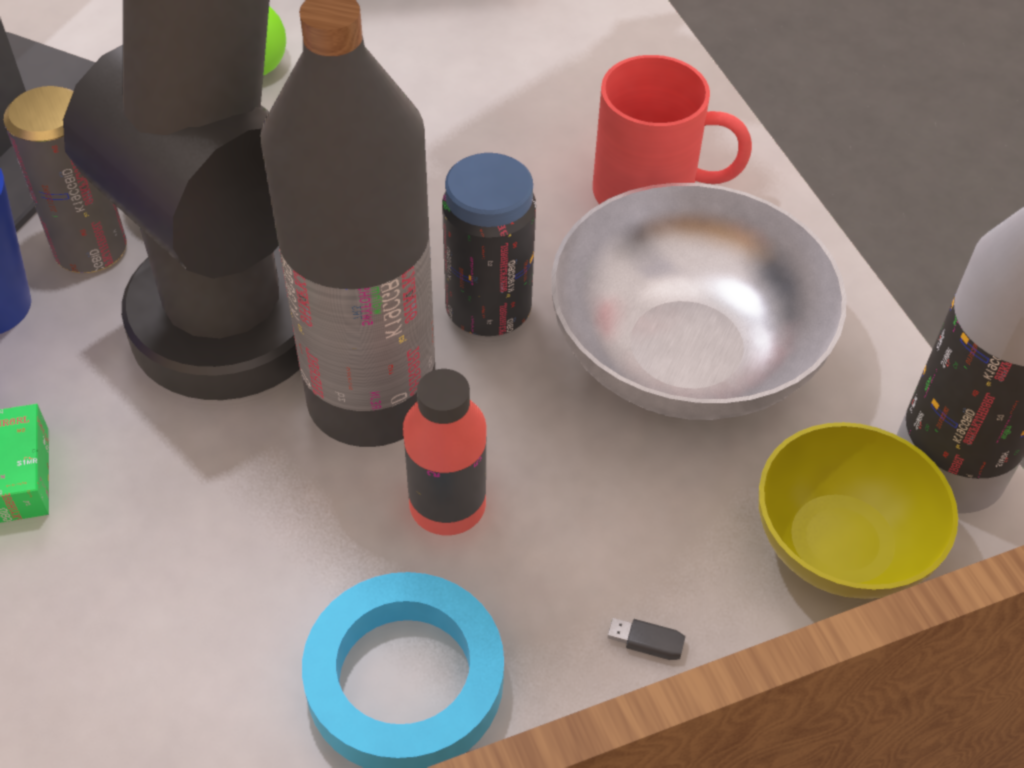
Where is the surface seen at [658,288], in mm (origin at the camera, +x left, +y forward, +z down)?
(-105, 956, -69)

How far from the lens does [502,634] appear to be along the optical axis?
0.793m

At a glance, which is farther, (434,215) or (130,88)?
(434,215)

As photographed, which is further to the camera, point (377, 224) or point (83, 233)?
point (83, 233)

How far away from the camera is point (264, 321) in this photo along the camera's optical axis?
2.931 ft

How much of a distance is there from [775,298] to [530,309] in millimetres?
172

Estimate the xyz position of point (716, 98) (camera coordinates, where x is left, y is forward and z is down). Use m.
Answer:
(-0.168, 1.094, -0.234)

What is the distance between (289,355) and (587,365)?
0.200m

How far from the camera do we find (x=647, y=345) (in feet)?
3.040

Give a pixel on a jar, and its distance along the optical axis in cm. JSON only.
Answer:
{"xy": [488, 243], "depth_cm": 85.3}

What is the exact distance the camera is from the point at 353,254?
0.730 meters

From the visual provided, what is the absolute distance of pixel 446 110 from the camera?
1079 millimetres

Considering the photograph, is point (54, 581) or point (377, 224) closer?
point (377, 224)

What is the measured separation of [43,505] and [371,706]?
246 mm

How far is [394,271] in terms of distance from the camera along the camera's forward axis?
2.469 feet

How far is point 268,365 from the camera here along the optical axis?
34.62 inches

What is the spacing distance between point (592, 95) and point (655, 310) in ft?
0.783

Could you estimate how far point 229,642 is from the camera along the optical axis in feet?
2.582
